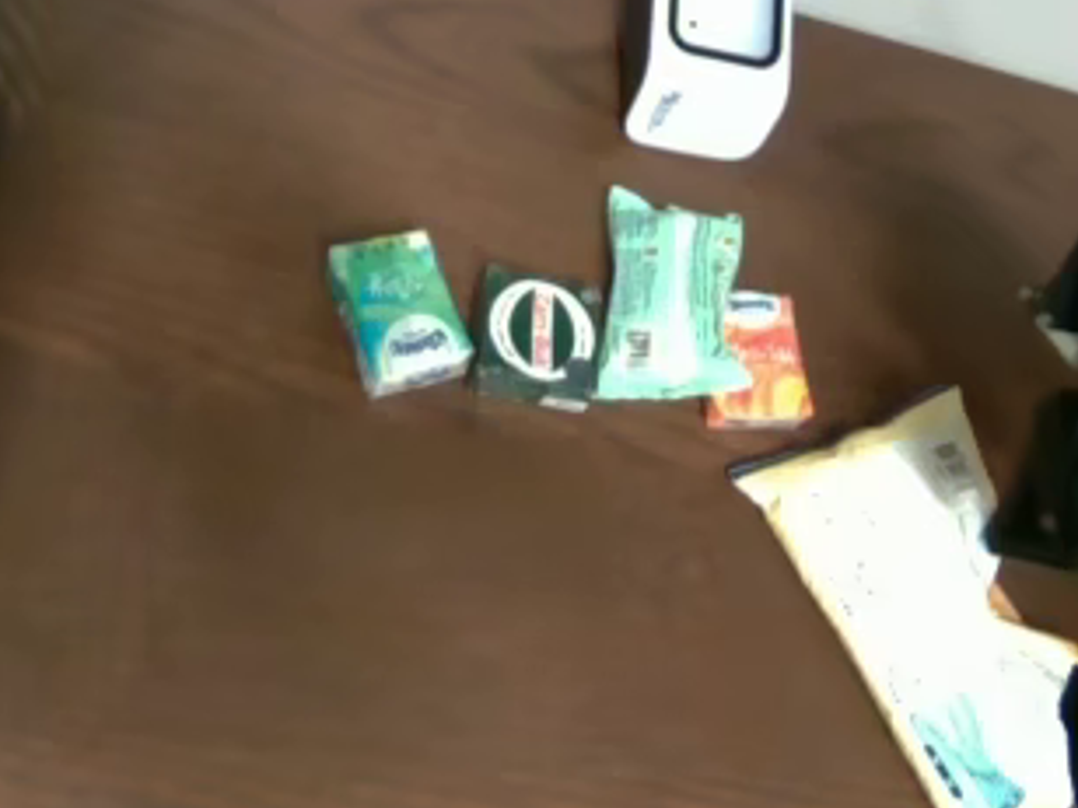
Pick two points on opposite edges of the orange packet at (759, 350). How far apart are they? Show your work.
Real size ≈ 7.2 cm
Edges: (759, 295), (759, 424)
Apparent size = 424 - 295 = 129 px
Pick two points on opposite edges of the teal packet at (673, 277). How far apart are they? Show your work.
Real size ≈ 10.4 cm
Edges: (673, 208), (673, 397)
Apparent size = 397 - 208 = 189 px
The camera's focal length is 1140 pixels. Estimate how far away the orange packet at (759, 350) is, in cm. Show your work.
Distance from the camera = focal length · real size / apparent size = 1140 · 7.2 / 129 = 63.6 cm
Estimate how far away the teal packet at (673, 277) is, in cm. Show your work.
Distance from the camera = focal length · real size / apparent size = 1140 · 10.4 / 189 = 62.7 cm
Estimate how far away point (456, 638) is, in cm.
51.5
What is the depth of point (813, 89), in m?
0.755
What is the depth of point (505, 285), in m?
0.583
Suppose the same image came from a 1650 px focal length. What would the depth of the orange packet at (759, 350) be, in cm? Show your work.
Distance from the camera = focal length · real size / apparent size = 1650 · 7.2 / 129 = 92.1 cm
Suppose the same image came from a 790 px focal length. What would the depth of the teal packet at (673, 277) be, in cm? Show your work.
Distance from the camera = focal length · real size / apparent size = 790 · 10.4 / 189 = 43.5 cm
